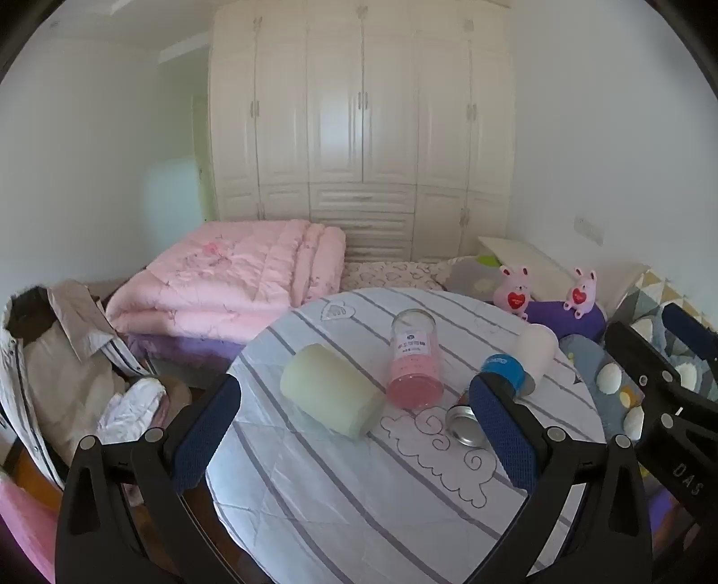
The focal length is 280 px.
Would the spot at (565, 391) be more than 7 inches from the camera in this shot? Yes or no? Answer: Yes.
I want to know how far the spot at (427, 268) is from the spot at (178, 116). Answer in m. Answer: Approx. 3.225 meters.
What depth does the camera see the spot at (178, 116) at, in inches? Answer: Approx. 88.7 inches.
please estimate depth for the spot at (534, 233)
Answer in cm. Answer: Approx. 155.7 centimeters.
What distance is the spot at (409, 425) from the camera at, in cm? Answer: Approx. 29.6 centimeters.
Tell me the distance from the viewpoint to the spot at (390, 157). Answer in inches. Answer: Approx. 70.9 inches.
